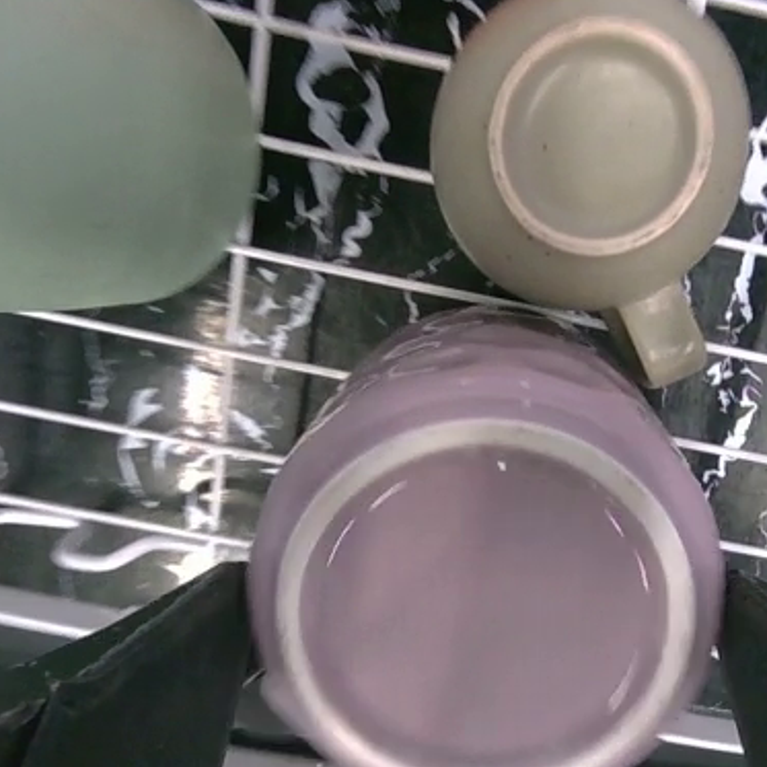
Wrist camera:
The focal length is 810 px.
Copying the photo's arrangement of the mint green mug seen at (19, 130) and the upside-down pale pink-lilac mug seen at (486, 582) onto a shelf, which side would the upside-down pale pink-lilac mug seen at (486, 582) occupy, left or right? right
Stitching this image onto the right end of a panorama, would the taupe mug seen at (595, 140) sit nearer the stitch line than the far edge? no
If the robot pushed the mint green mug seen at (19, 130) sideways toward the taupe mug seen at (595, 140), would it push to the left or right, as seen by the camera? right
